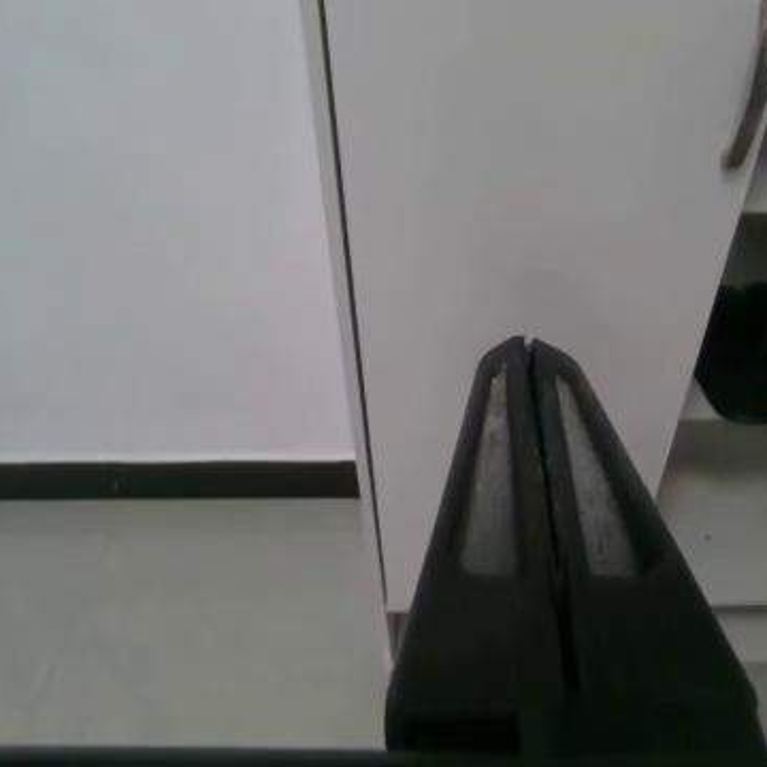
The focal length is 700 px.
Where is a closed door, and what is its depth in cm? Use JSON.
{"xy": [516, 171], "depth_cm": 39.3}
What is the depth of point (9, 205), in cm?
68.8
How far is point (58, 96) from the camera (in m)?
0.623
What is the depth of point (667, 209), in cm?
41.8
